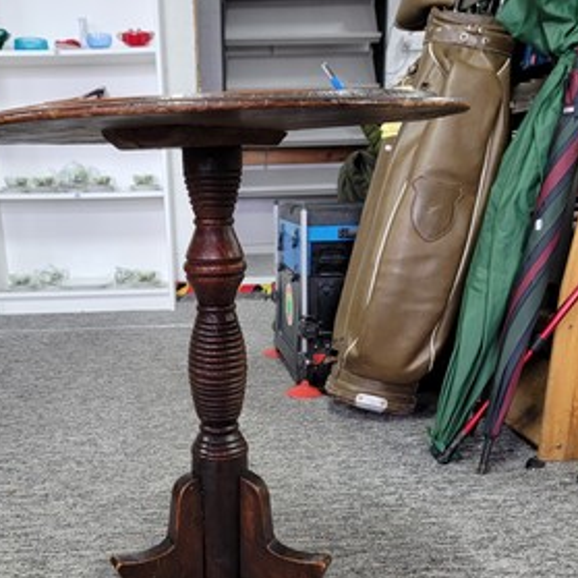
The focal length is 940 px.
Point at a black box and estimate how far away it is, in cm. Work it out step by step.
Pixel: (309, 280)
Edge pixels: (299, 382), (320, 201)
Apparent size = √((320 - 299)² + (382 - 201)²) = 182 px
True size ≈ 41.5 cm
Depth = focal length × true size / apparent size = 940 × 41.5 / 182 = 214.3 cm
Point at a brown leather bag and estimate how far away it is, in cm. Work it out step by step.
Pixel: (421, 218)
Edge pixels: (367, 405), (483, 19)
Apparent size = √((483 - 367)² + (405 - 19)²) = 403 px
True size ≈ 76.9 cm
Depth = focal length × true size / apparent size = 940 × 76.9 / 403 = 179.4 cm
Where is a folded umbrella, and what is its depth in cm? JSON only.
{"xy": [550, 226], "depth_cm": 164.7}
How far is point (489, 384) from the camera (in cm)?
176.4
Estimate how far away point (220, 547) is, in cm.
117.9
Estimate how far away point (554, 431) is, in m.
1.729
